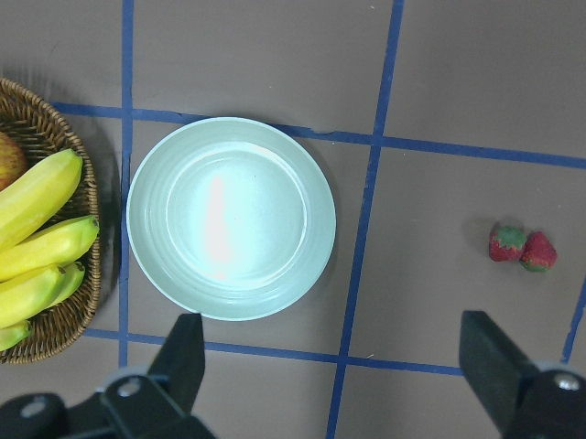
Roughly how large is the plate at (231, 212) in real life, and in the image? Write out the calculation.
Actual size ≈ 19.6 cm
Edges: (126, 218), (334, 218)
Apparent size = 334 − 126 = 208 px
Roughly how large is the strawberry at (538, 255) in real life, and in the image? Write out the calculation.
Actual size ≈ 3.6 cm
Edges: (533, 271), (546, 237)
Apparent size = √((546 − 533)² + (271 − 237)²) = 36 px
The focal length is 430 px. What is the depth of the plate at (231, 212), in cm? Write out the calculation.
Depth = focal length × actual size ÷ apparent size = 430 × 19.6 ÷ 208 = 40.5 cm
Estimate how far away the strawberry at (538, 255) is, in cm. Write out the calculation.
Depth = focal length × actual size ÷ apparent size = 430 × 3.6 ÷ 36 = 43.0 cm
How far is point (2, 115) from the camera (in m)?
0.40
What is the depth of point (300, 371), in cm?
47.2
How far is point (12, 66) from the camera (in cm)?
39.6
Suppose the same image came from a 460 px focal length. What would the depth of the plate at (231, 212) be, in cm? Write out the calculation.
Depth = focal length × actual size ÷ apparent size = 460 × 19.6 ÷ 208 = 43.3 cm
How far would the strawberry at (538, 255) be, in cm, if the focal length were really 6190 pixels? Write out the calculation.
Depth = focal length × actual size ÷ apparent size = 6190 × 3.6 ÷ 36 = 619.0 cm
